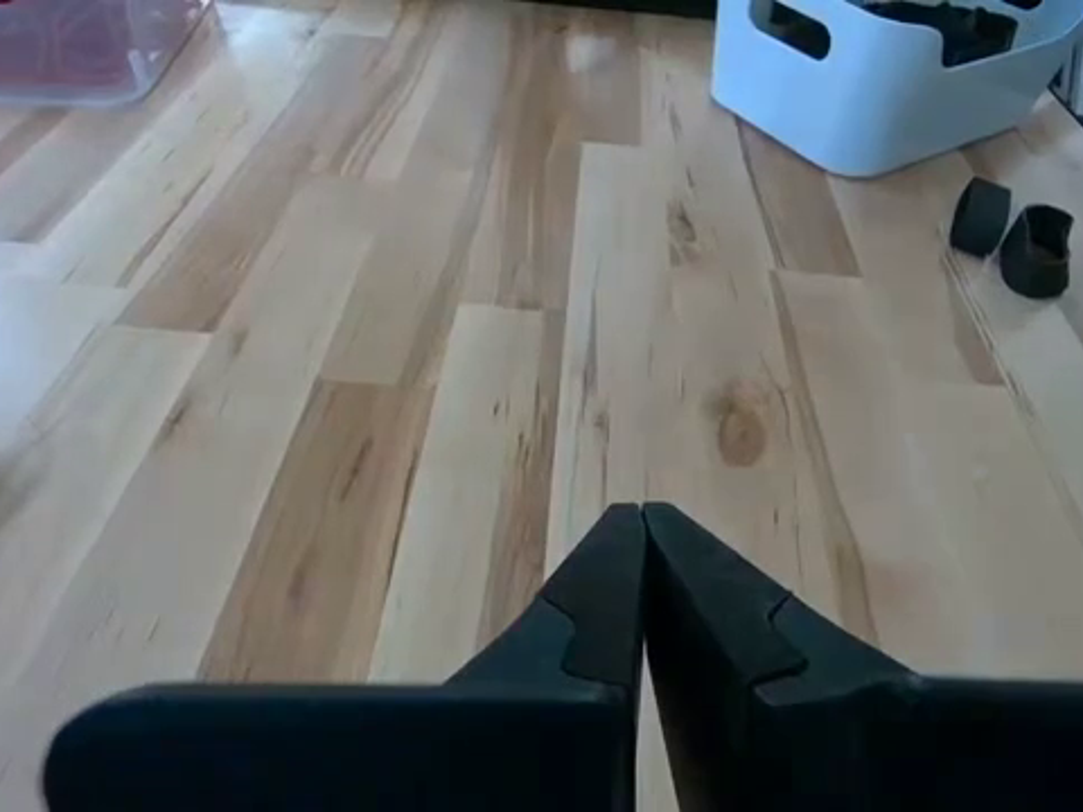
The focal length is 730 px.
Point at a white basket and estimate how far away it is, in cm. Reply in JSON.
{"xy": [869, 109], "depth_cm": 35.8}
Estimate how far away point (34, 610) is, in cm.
19.6
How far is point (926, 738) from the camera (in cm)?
3.6
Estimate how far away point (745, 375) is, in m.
0.280
